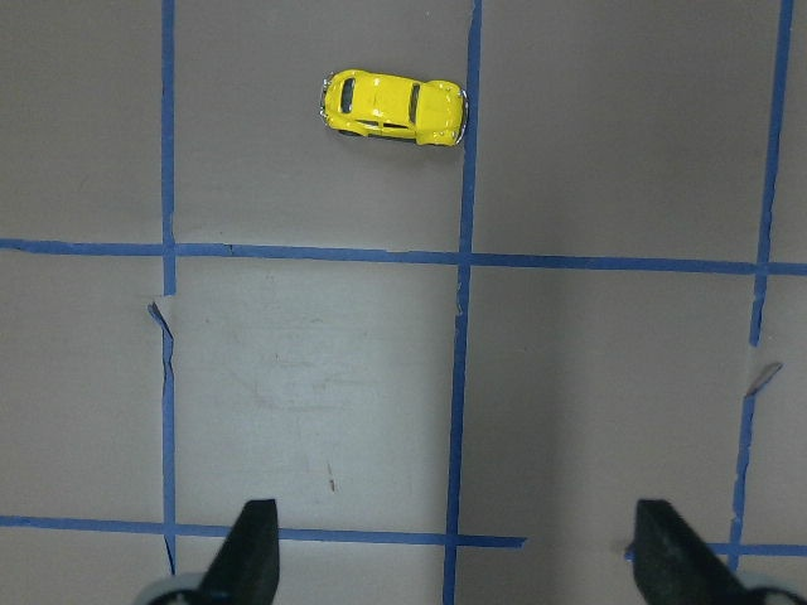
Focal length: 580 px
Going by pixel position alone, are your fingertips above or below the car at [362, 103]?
below
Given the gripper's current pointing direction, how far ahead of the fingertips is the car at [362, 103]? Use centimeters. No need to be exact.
29 centimetres
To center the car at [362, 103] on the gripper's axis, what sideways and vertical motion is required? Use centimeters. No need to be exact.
5 centimetres to the left, 18 centimetres up
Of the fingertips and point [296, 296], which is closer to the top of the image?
point [296, 296]
